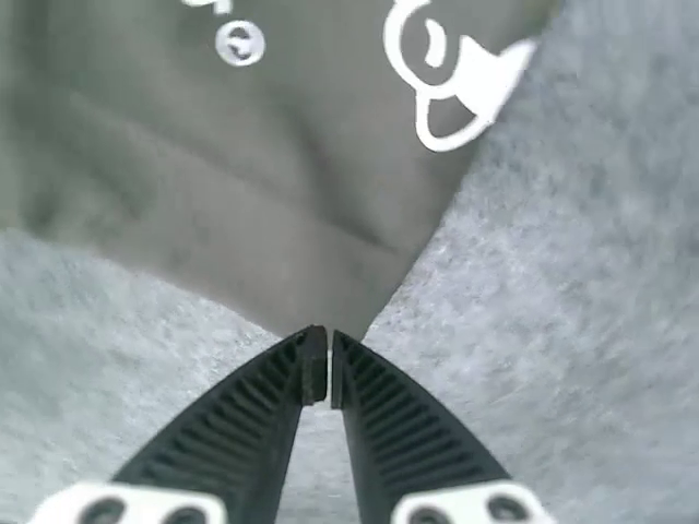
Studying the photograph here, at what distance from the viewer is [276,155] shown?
179mm

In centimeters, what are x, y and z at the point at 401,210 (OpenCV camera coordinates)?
(1.6, -2.0, 18.6)

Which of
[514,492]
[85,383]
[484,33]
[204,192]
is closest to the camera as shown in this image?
[514,492]

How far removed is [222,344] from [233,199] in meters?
0.07

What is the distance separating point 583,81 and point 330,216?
3.93 inches

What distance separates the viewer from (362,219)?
0.19 m

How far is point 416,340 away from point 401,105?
10.0cm

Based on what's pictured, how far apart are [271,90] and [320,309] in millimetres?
89

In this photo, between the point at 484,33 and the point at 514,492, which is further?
the point at 484,33

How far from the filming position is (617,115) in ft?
0.56

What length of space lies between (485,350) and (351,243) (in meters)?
0.08

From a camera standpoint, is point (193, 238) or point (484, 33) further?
point (193, 238)

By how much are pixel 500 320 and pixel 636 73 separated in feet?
0.34

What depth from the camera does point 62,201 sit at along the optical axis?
189mm

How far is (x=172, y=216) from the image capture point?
191 mm

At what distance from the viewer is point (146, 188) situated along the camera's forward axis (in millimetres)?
186

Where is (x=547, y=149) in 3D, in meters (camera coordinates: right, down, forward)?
(0.067, -0.041, 0.177)

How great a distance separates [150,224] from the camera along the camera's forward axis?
19.3 centimetres

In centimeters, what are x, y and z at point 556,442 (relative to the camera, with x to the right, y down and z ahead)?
(9.5, 8.7, 24.0)

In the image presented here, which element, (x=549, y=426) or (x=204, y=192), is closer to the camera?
(x=204, y=192)

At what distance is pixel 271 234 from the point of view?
194 mm

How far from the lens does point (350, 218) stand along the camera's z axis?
7.45 inches

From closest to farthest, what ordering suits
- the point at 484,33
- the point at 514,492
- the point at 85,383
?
the point at 514,492 → the point at 484,33 → the point at 85,383
